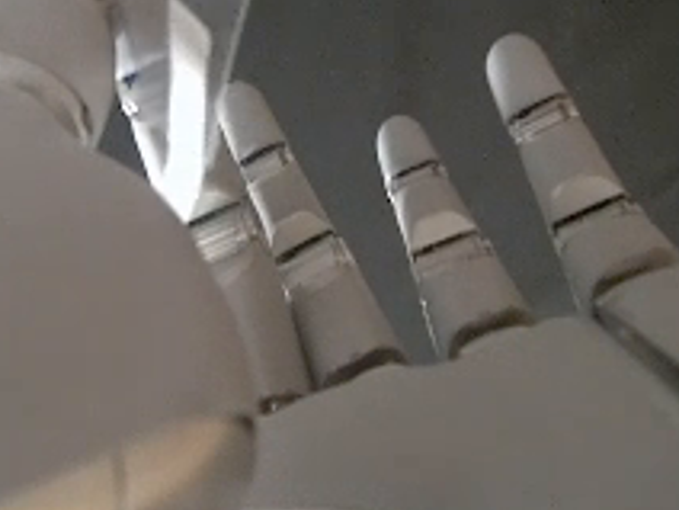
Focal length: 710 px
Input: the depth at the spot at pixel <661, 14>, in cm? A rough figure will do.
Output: 49 cm
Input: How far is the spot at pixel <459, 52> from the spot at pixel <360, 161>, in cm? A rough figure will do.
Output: 12 cm
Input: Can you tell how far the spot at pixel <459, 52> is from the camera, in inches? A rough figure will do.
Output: 23 in
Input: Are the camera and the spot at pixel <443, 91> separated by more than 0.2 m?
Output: yes
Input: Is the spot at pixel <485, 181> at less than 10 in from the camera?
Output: no
